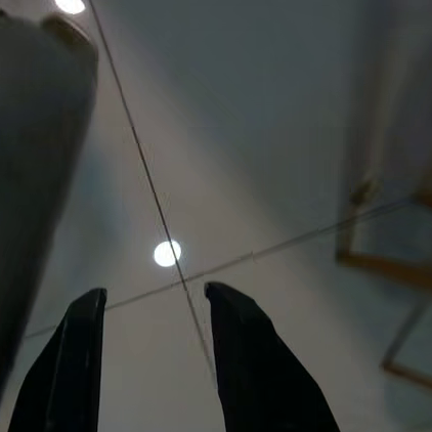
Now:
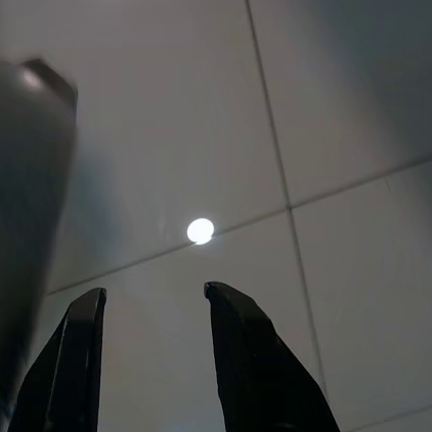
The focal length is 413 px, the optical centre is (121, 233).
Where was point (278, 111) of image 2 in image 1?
[164, 182]
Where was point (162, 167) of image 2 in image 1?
[68, 235]
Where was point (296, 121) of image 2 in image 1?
[180, 189]
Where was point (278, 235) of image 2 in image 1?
[175, 283]
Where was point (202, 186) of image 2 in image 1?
[105, 248]
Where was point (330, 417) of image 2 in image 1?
on the gripper
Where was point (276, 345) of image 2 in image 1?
on the gripper
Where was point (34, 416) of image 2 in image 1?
on the gripper
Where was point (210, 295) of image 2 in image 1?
on the gripper
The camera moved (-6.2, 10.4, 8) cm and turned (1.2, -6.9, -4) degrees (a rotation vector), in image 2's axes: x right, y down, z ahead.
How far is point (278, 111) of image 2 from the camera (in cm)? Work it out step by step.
In image 1: (164, 182)
Lens distortion: small
With the camera's turn undone = (164, 182) rotated by (-1.2, 6.9, 4) degrees = (218, 195)
Parallax in y = 195 - 111 = 84 px
Pixels from centre = 195 - 233 = -38 px
Depth = (focal length * move down - pixels from centre * move ahead) / parallax = (413 * 10.4 - (-38) * 8) / 84 = (4295.2 - (-304)) / 84 = 4599.2 / 84 = 54.8 cm
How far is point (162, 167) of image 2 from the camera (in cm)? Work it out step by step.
In image 1: (68, 235)
Lens distortion: small
With the camera's turn undone = (68, 235) rotated by (-1.2, 6.9, 4) degrees = (118, 242)
Parallax in y = 242 - 167 = 75 px
Pixels from centre = 242 - 233 = 9 px
Depth = (focal length * move down - pixels from centre * move ahead) / parallax = (413 * 10.4 - 9 * 8) / 75 = (4295.2 - 72) / 75 = 4223.2 / 75 = 56.3 cm
